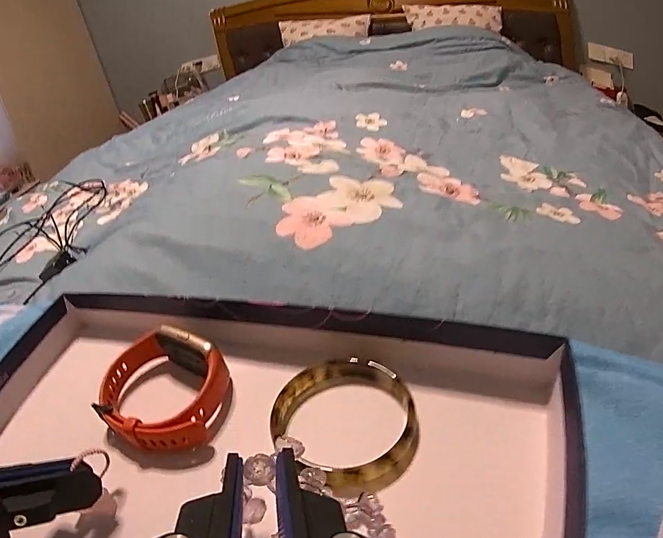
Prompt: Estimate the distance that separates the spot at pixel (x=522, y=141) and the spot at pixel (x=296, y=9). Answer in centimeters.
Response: 159.4

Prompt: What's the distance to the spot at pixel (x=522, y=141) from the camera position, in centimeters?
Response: 74.7

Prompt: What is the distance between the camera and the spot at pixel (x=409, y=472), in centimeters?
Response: 14.8

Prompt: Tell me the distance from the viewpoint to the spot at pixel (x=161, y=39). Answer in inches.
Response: 85.8

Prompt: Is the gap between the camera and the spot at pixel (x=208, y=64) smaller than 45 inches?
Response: No

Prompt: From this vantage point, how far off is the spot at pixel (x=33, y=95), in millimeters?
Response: 1906

